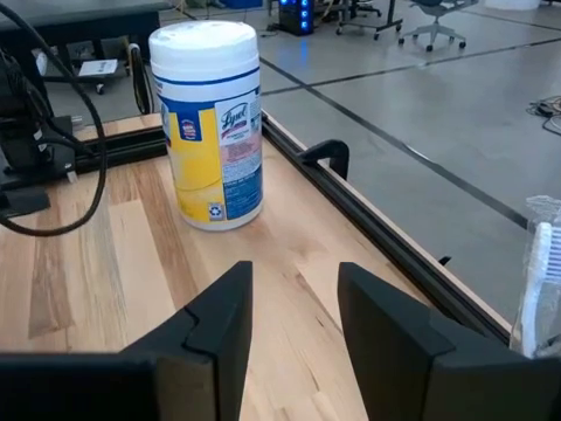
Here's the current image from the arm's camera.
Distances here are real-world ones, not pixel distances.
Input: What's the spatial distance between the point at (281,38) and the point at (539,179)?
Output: The distance separating the point at (281,38) and the point at (539,179) is roughly 3.29 m.
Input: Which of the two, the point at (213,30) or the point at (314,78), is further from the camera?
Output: Between the point at (213,30) and the point at (314,78), the more distant from the lens is the point at (314,78).
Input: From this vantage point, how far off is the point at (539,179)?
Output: The range from the camera to the point at (539,179) is 2.10 m.
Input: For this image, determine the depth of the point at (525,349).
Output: As far as I can tell, the point at (525,349) is 0.20 m from the camera.
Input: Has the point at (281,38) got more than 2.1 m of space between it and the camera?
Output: yes
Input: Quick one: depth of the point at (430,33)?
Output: The camera sees the point at (430,33) at a depth of 4.29 m.
